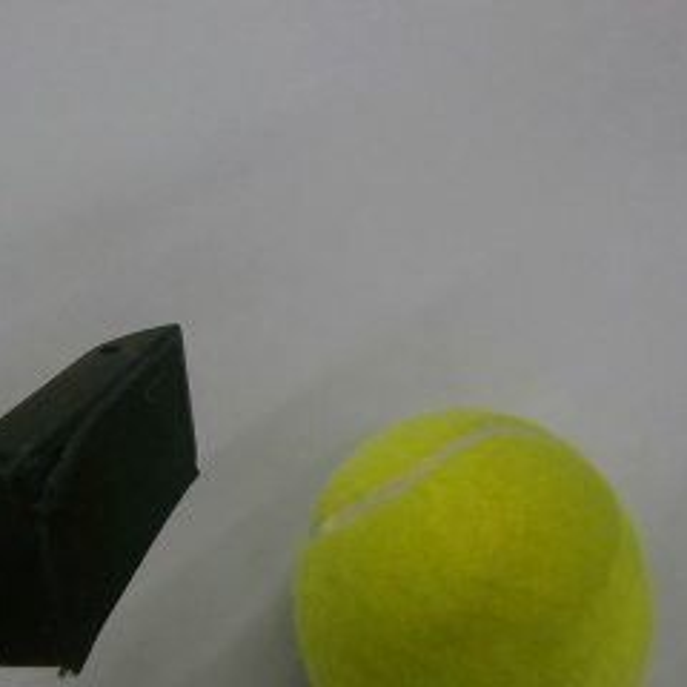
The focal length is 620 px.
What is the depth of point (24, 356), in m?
0.158
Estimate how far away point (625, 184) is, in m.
0.229
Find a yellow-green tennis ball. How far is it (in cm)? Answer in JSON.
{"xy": [473, 579], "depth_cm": 9.1}
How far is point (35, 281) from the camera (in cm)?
16.8
